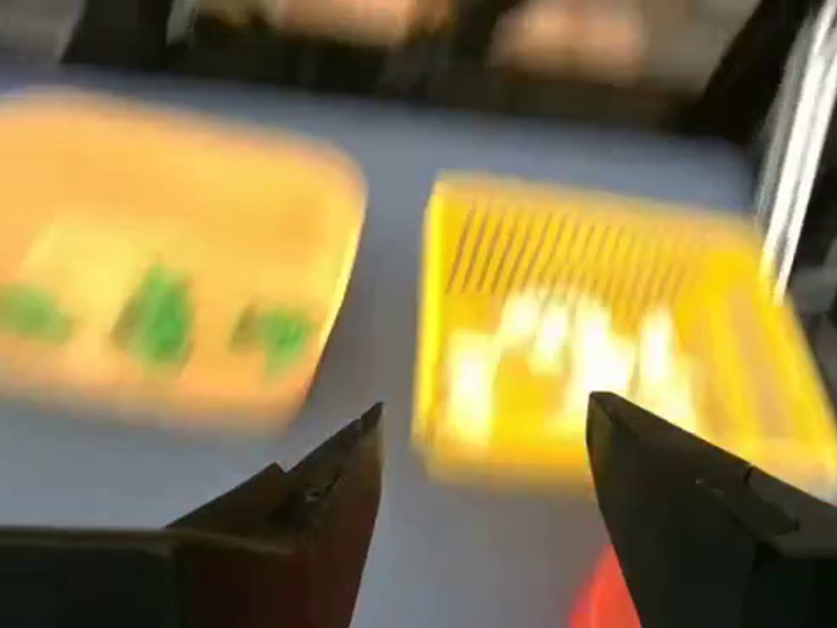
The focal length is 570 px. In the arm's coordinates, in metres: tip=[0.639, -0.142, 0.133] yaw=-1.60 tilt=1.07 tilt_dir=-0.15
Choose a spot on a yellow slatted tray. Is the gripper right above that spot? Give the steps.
Yellow slatted tray: at (609, 332)
Going straight down, the gripper lands at: (378, 597)
Error right in the picture ~ 0.106 m
Error up in the picture ~ 0.122 m
Picture right, in the arm's axes = (cos(yaw), sin(yaw)) = (cos(-1.60), sin(-1.60)) = (-0.029, -1.000)
Picture up, in the arm's axes = (-sin(yaw), cos(yaw)) = (1.000, -0.029)
Move = error right * picture right + error up * picture up = 0.106 * (-0.029, -1.000) + 0.122 * (1.000, -0.029) = (0.119, -0.110) m
New position = tip + move = (0.639, -0.142) + (0.119, -0.110) = (0.758, -0.252) m
Length of the move = sqrt(0.119**2 + (-0.110)**2) = 0.162 m
Lined up (within 0.02 m)? 0.162 >= 0.02, so no
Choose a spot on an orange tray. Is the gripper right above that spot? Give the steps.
Orange tray: at (122, 281)
Going straight down, the gripper lands at: (378, 597)
Error right in the picture ~ -0.124 m
Error up in the picture ~ 0.119 m
Picture right, in the arm's axes = (cos(yaw), sin(yaw)) = (cos(-1.60), sin(-1.60)) = (-0.029, -1.000)
Picture up, in the arm's axes = (-sin(yaw), cos(yaw)) = (1.000, -0.029)
Move = error right * picture right + error up * picture up = -0.124 * (-0.029, -1.000) + 0.119 * (1.000, -0.029) = (0.123, 0.121) m
New position = tip + move = (0.639, -0.142) + (0.123, 0.121) = (0.762, -0.021) m
Length of the move = sqrt(0.123**2 + 0.121**2) = 0.173 m
Lined up (within 0.02 m)? 0.173 >= 0.02, so no
